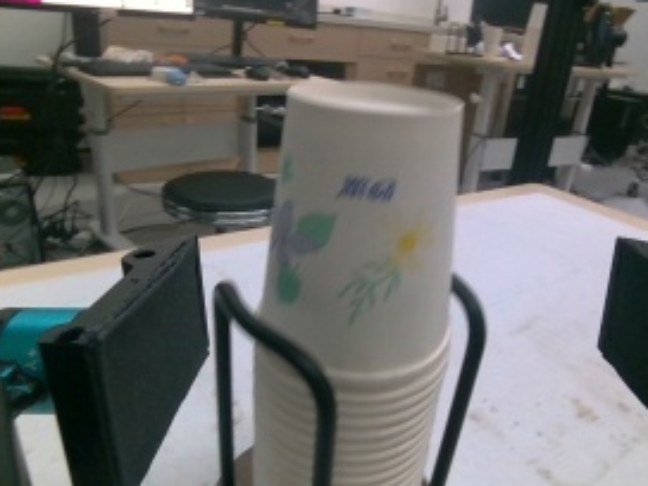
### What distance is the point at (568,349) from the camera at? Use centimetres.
38.8

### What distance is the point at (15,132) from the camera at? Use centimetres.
249.6

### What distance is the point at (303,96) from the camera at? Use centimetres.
14.4

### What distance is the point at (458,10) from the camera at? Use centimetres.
355.9

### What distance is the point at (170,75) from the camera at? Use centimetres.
143.3

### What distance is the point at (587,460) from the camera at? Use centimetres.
28.4

